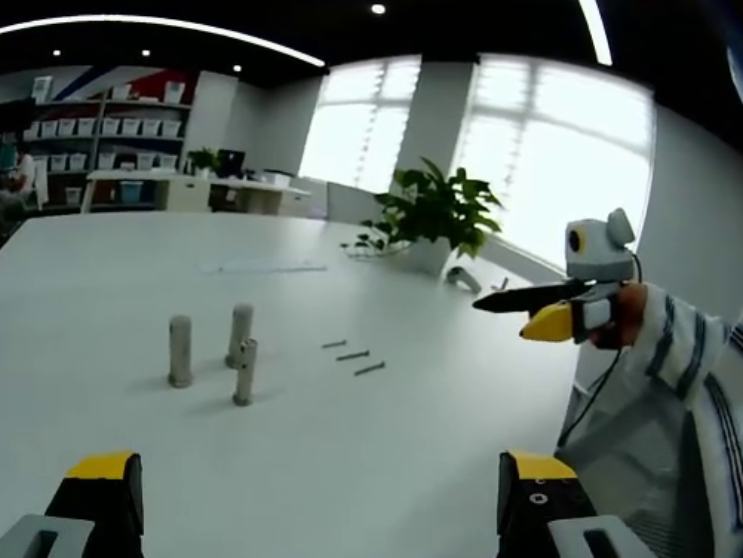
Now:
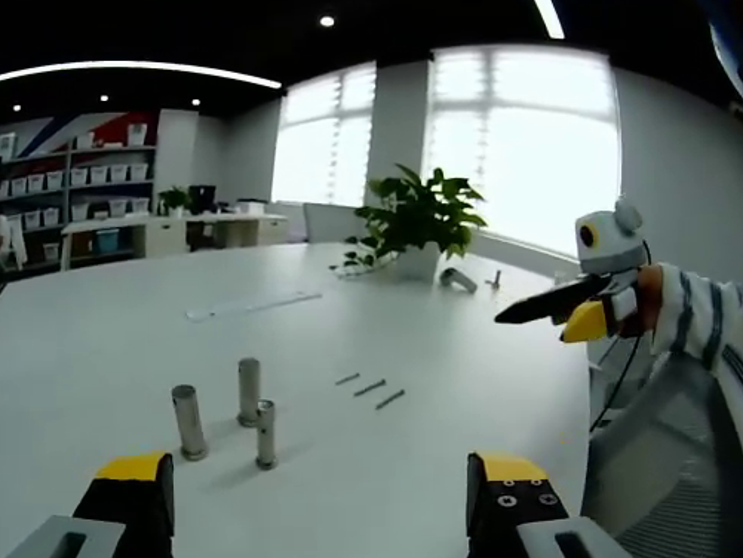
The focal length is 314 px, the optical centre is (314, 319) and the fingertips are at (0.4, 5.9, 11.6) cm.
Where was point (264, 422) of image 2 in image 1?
[245, 359]
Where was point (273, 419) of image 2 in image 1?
[254, 359]
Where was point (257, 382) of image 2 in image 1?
[248, 327]
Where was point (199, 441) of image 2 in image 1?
[186, 371]
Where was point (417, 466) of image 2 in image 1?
[383, 431]
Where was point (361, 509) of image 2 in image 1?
[321, 456]
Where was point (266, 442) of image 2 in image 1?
[244, 380]
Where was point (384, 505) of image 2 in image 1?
[344, 457]
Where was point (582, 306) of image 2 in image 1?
[551, 306]
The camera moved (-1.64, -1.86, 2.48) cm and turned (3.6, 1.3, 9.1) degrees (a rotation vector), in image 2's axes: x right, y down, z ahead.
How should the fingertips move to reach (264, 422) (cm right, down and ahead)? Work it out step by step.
In image 1: (245, 359)
Lens distortion: too large to triangulate
Depth: about 21.7 cm
Right of the camera: about -3.7 cm
Down from the camera: about 7.5 cm
Offset = (right, down, depth) - fingertips = (-3.7, 7.5, 21.7) - (0.4, 5.9, 11.6) = (-4.1, 1.6, 10.1) cm
Is that point where the fingertips would close? no
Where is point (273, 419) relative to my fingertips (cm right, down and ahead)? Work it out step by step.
In image 1: (254, 359)
Lens distortion: too large to triangulate
Depth: about 22.1 cm
Right of the camera: about -3.0 cm
Down from the camera: about 7.3 cm
Offset = (right, down, depth) - fingertips = (-3.0, 7.3, 22.1) - (0.4, 5.9, 11.6) = (-3.4, 1.4, 10.5) cm
Is that point where the fingertips would close? no
